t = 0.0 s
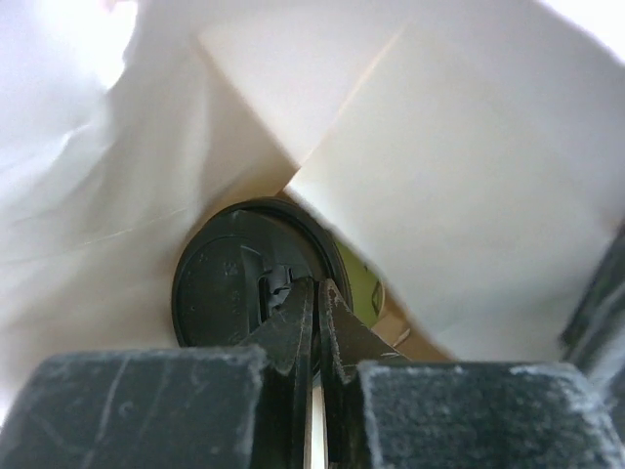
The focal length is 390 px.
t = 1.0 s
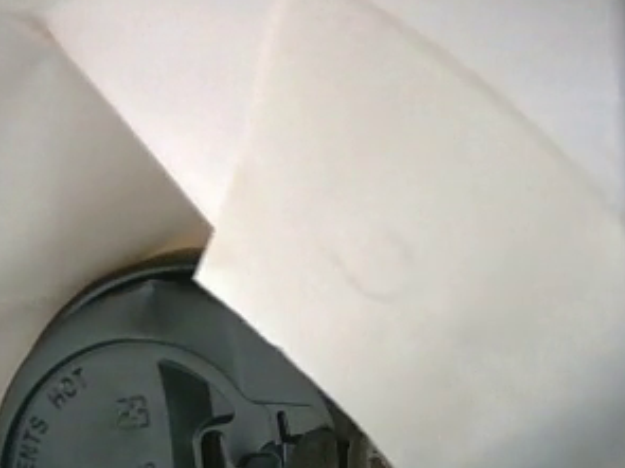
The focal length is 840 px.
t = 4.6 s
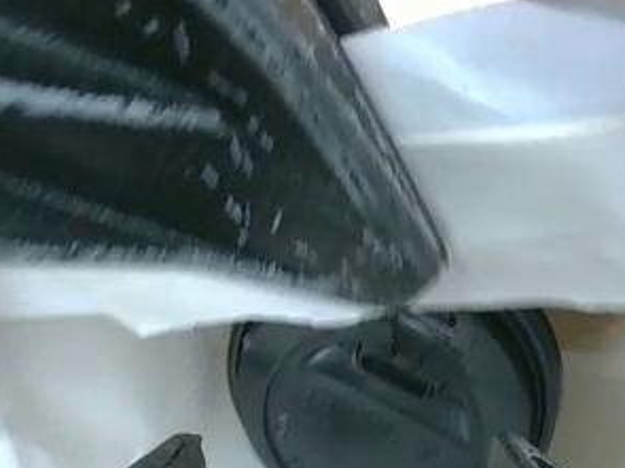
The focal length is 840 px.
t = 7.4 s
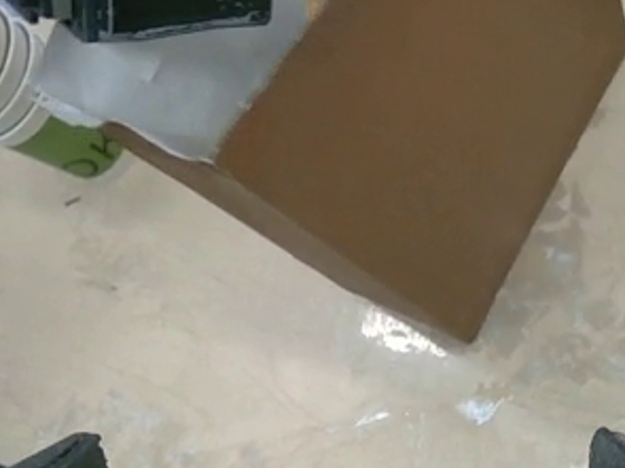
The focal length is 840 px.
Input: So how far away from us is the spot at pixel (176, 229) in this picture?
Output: approximately 65.5 cm
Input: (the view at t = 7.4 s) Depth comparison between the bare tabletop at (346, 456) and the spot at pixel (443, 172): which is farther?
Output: the bare tabletop at (346, 456)
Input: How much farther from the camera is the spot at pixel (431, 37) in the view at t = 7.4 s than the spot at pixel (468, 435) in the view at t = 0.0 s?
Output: 32.9 cm
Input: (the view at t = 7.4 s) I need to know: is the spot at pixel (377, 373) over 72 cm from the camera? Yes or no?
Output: no
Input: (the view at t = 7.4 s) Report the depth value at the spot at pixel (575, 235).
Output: approximately 49.3 cm
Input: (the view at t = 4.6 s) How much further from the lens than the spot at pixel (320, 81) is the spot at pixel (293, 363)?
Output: approximately 11.4 cm
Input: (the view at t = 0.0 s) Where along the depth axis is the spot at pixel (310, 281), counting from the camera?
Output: approximately 13.7 cm
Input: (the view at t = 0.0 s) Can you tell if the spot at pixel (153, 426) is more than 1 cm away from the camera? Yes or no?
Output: yes
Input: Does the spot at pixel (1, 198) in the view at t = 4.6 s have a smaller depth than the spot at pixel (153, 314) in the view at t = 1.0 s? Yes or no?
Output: yes
